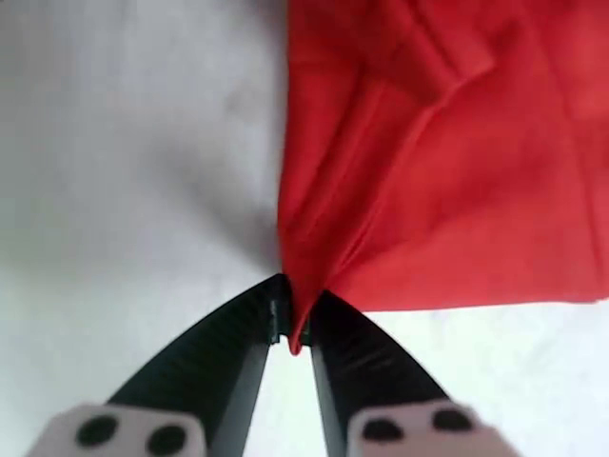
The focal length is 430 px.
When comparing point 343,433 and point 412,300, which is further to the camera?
point 412,300

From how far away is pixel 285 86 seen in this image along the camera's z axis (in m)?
0.101

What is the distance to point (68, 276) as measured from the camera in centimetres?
13.1

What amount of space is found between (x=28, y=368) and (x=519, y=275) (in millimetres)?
164

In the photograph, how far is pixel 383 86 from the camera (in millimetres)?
101

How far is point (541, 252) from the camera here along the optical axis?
0.115 meters

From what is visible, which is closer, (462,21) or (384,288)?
(462,21)

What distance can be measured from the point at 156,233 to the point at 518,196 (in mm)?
98

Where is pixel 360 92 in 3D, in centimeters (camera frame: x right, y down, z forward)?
(1.1, -3.2, 10.2)

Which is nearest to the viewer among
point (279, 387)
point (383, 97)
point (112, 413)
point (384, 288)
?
point (112, 413)

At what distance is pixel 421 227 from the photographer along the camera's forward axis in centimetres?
11.3

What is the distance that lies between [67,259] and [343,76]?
96mm

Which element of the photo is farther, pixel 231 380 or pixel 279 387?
pixel 279 387

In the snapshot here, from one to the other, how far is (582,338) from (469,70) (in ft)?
0.297

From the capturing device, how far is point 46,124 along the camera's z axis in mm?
109

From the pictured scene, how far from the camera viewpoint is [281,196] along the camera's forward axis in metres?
0.114

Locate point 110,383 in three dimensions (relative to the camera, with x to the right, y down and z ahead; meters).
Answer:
(-0.072, 0.054, 0.152)

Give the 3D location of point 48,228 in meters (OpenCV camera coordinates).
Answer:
(-0.076, 0.000, 0.123)

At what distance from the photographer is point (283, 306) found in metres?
0.120

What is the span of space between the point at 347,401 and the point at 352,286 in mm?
42

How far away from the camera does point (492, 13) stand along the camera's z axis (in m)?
0.093

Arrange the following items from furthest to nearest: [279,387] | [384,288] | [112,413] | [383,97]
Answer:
1. [279,387]
2. [384,288]
3. [383,97]
4. [112,413]
